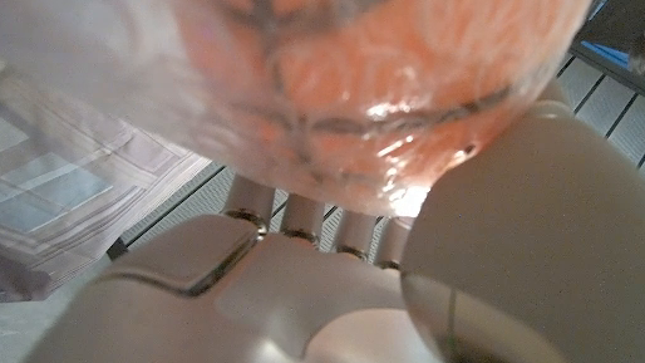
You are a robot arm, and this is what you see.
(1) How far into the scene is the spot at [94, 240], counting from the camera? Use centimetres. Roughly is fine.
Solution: Close to 67 centimetres.
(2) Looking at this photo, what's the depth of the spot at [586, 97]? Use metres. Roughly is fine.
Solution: 1.52 metres, roughly.
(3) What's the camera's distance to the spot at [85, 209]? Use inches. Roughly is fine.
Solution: That's 24 inches.
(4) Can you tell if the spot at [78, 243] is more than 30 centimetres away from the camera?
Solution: Yes.
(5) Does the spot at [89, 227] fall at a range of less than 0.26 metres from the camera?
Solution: No.
